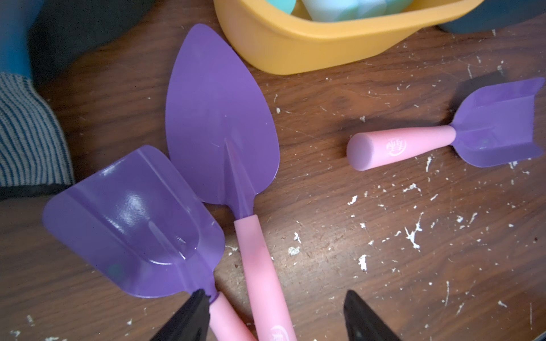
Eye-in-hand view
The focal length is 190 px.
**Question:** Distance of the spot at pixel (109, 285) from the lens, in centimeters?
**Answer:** 12.7

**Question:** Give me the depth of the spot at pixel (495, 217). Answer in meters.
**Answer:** 0.215

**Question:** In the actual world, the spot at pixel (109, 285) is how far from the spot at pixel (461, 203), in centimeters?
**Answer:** 31.7

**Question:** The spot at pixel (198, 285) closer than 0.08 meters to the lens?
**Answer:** no

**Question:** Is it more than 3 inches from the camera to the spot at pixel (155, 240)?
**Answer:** yes

